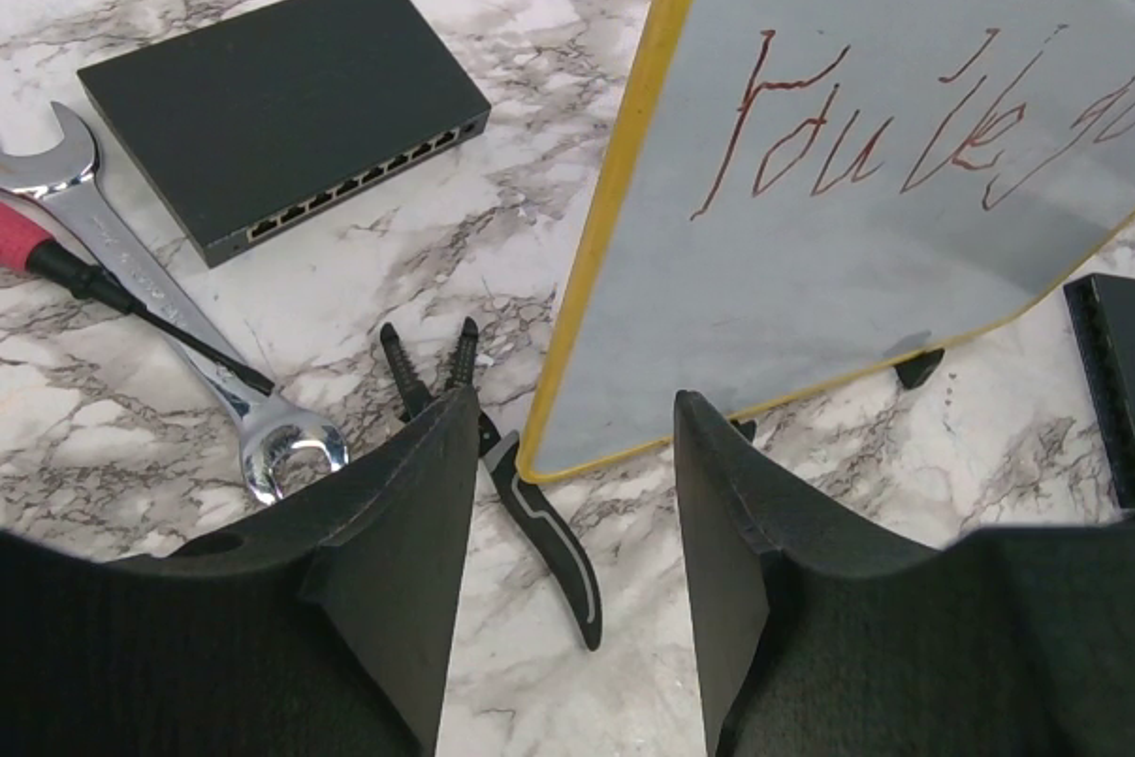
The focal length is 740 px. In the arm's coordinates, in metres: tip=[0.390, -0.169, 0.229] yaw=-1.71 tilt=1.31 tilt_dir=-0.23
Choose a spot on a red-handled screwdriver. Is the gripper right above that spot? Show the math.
Red-handled screwdriver: at (31, 249)
Going straight down, the gripper lands at: (441, 537)
Error right in the picture ~ -0.178 m
Error up in the picture ~ 0.102 m
Picture right, in the arm's axes = (cos(yaw), sin(yaw)) = (cos(-1.71), sin(-1.71)) = (-0.139, -0.990)
Picture up, in the arm's axes = (-sin(yaw), cos(yaw)) = (0.990, -0.139)
Move = error right * picture right + error up * picture up = -0.178 * (-0.139, -0.990) + 0.102 * (0.990, -0.139) = (0.126, 0.162) m
Target = tip + move = (0.390, -0.169) + (0.126, 0.162) = (0.516, -0.007) m
Distance to move = sqrt(0.126**2 + 0.162**2) = 0.205 m
Lined up (within 0.02 m)? 0.205 >= 0.02, so no
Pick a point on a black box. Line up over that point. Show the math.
Black box: at (256, 117)
Going straight down, the gripper lands at: (441, 537)
Error right in the picture ~ -0.106 m
Error up in the picture ~ 0.181 m
Picture right, in the arm's axes = (cos(yaw), sin(yaw)) = (cos(-1.71), sin(-1.71)) = (-0.139, -0.990)
Picture up, in the arm's axes = (-sin(yaw), cos(yaw)) = (0.990, -0.139)
Move = error right * picture right + error up * picture up = -0.106 * (-0.139, -0.990) + 0.181 * (0.990, -0.139) = (0.194, 0.080) m
Target = tip + move = (0.390, -0.169) + (0.194, 0.080) = (0.584, -0.089) m
Distance to move = sqrt(0.194**2 + 0.080**2) = 0.210 m
Lined up to begin with (within 0.02 m)? 0.210 >= 0.02, so no
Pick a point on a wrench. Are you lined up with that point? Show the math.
Wrench: at (57, 181)
Going straight down, the gripper lands at: (441, 537)
Error right in the picture ~ -0.181 m
Error up in the picture ~ 0.139 m
Picture right, in the arm's axes = (cos(yaw), sin(yaw)) = (cos(-1.71), sin(-1.71)) = (-0.139, -0.990)
Picture up, in the arm's axes = (-sin(yaw), cos(yaw)) = (0.990, -0.139)
Move = error right * picture right + error up * picture up = -0.181 * (-0.139, -0.990) + 0.139 * (0.990, -0.139) = (0.163, 0.160) m
Target = tip + move = (0.390, -0.169) + (0.163, 0.160) = (0.553, -0.009) m
Distance to move = sqrt(0.163**2 + 0.160**2) = 0.228 m
Lined up (within 0.02 m)? 0.228 >= 0.02, so no
